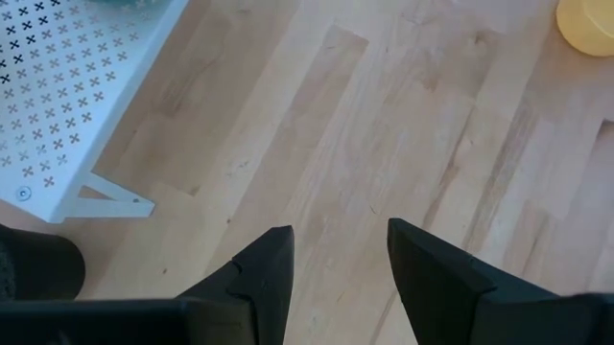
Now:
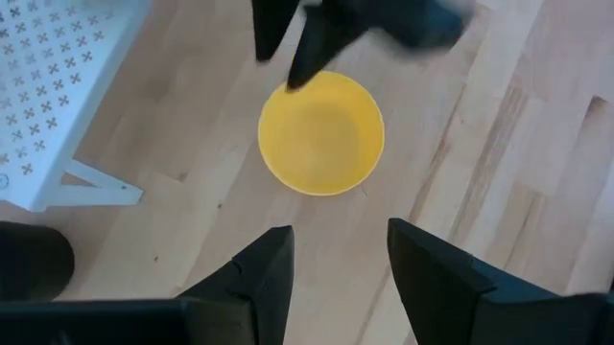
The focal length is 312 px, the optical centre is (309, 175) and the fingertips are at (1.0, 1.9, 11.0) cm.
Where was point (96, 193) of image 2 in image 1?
[110, 205]
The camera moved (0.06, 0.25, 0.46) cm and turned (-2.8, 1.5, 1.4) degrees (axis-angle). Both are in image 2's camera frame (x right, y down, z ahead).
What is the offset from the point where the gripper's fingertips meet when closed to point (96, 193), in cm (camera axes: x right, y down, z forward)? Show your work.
Match in image 1: (110, 205)
Lens distortion: small
Corrected for the turn = (110, 205) rotated by (2.8, -1.5, -1.4) degrees = (100, 195)
Shift in x = 100 − 96 = 4 px, too small to triangulate
Depth ≈ 24.9 cm
Right of the camera ≈ -17.2 cm
Down from the camera ≈ 1.4 cm
From the fingertips = (right, down, depth) − fingertips = (-17.2, 1.4, 24.9) − (1.0, 1.9, 11.0) = (-18.2, -0.5, 13.9) cm
Is that point where the fingertips would close? no
